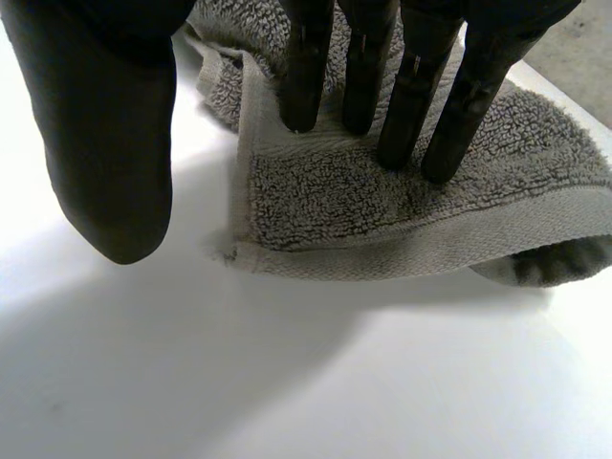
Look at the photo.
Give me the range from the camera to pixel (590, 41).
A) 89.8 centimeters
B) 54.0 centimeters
B
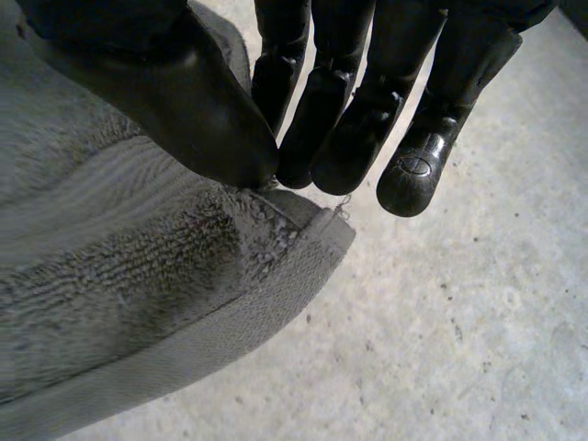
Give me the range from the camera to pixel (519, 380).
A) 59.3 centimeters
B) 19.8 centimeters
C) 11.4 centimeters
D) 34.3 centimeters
A
